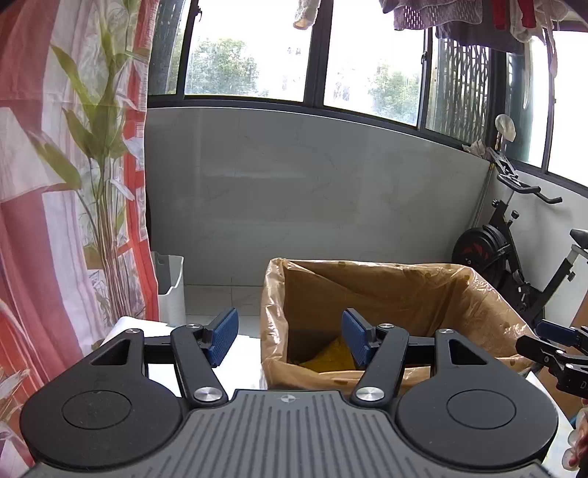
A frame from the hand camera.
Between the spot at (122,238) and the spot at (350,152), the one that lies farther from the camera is the spot at (350,152).
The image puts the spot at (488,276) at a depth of 135 cm.
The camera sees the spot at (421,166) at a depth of 149 cm.
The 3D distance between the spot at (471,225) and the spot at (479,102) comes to 101 cm.
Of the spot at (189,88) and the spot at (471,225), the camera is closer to the spot at (189,88).
